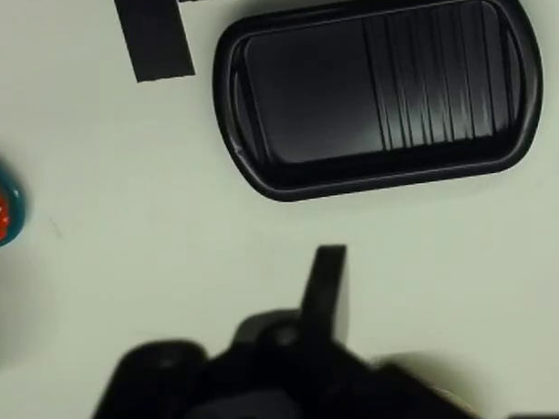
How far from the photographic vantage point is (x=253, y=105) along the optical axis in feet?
1.872

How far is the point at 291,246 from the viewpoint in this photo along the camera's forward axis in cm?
62.3

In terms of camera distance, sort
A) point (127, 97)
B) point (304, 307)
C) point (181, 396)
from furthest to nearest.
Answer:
point (127, 97) → point (304, 307) → point (181, 396)

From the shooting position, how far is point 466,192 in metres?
0.570

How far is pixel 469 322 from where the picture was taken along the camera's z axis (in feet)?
2.046

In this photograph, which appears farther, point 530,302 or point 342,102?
point 530,302

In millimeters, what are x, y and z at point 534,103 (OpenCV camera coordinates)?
(203, -85, 507)

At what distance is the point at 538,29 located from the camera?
0.503 meters

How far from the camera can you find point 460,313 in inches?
24.44

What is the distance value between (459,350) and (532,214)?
0.158 meters

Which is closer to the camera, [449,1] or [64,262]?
[449,1]

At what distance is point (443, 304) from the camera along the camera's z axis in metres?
0.620

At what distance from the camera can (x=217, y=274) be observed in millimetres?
649

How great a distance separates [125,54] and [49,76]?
7.0 cm

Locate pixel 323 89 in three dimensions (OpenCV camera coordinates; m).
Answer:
(0.037, -0.100, 0.555)

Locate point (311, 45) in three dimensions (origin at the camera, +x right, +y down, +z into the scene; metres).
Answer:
(0.026, -0.133, 0.541)

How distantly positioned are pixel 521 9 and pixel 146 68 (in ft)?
1.014

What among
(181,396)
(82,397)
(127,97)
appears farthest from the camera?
(82,397)

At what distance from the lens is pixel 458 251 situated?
1.954 ft

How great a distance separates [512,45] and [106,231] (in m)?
0.398

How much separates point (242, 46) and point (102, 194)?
194 mm

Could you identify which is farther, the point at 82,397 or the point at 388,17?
the point at 82,397
